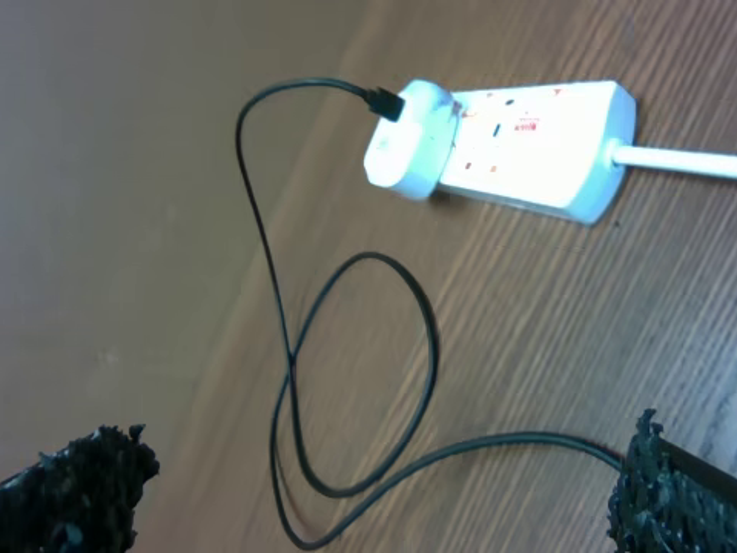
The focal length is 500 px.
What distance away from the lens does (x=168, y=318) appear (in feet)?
2.040

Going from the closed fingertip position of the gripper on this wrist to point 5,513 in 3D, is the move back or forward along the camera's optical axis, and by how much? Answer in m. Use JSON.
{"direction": "back", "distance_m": 0.030}

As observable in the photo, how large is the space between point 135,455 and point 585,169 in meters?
0.202

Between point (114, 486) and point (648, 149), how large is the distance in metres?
0.220

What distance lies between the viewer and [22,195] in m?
0.524

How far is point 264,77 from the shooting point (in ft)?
1.914

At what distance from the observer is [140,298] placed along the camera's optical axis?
1.975ft

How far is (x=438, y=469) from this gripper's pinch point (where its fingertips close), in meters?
0.187

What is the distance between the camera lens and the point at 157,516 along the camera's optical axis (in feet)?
2.050

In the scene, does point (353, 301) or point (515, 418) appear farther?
point (353, 301)

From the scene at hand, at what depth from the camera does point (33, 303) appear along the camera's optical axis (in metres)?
0.559

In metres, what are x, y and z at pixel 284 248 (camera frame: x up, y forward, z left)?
(0.031, 0.554, 0.092)

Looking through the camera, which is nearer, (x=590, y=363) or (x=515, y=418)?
(x=590, y=363)

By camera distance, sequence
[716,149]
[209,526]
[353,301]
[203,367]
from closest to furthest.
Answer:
[716,149] → [353,301] → [209,526] → [203,367]

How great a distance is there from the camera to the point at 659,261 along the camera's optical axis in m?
0.200

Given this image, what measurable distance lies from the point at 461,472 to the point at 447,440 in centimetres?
2.0

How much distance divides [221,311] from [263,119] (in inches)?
9.66

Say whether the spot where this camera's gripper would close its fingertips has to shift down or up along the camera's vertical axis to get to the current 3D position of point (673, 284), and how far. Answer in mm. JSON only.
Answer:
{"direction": "up", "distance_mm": 31}

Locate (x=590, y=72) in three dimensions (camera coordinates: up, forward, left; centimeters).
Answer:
(11.0, 26.4, -12.0)

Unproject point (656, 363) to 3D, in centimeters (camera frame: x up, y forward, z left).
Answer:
(-3.4, 18.9, -11.2)

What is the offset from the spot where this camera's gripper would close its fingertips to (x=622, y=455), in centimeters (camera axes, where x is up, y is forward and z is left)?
(-3.5, 9.4, -9.5)

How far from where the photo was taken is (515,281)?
26.2 centimetres

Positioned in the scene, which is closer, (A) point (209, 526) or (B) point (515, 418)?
(B) point (515, 418)

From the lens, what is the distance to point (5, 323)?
21.79 inches

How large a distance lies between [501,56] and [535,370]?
221mm

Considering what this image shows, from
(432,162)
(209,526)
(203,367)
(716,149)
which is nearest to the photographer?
(716,149)

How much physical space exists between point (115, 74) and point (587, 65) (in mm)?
472
